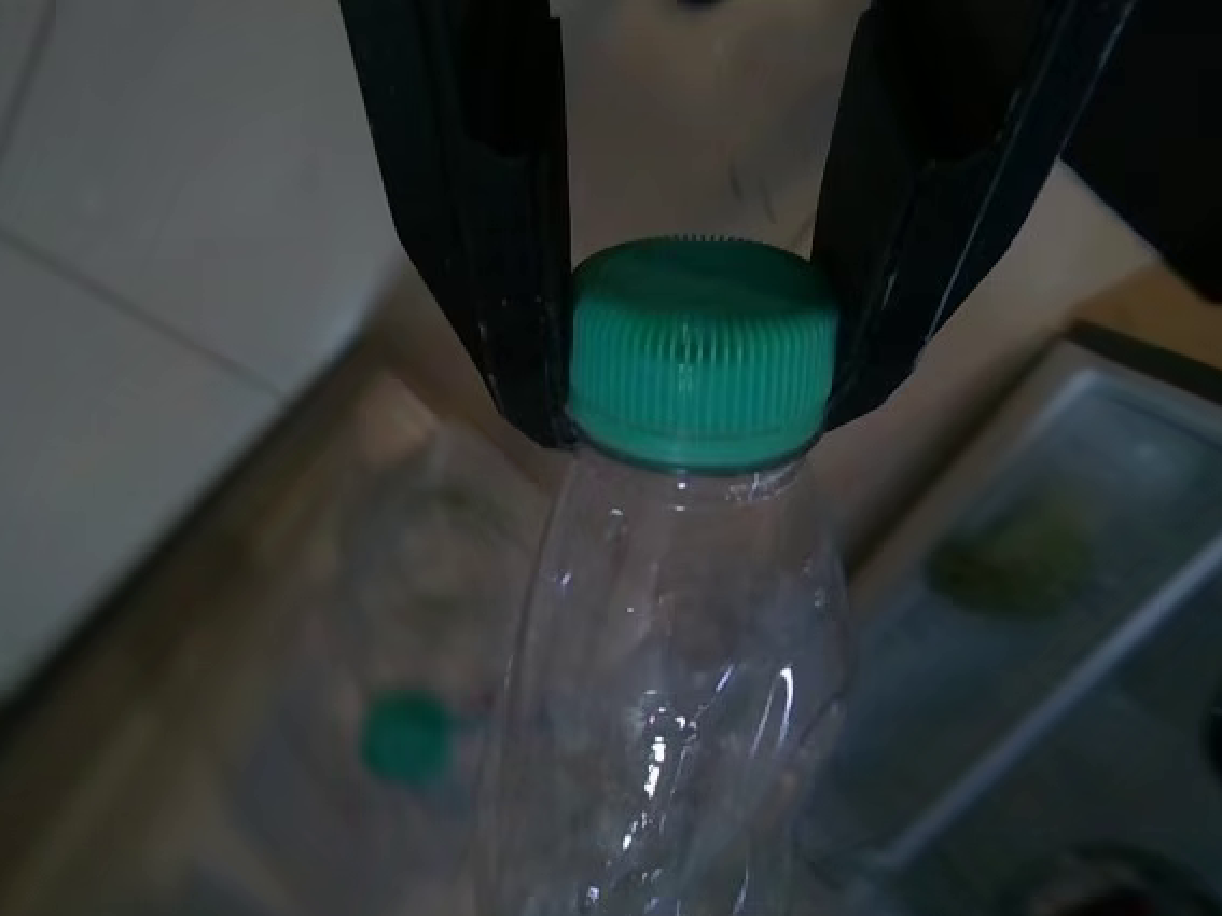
width (the green cap located at [705, 339]) (centimeters):
2.5
the green cap located at [705, 339] depth value (centimeters):
7.9
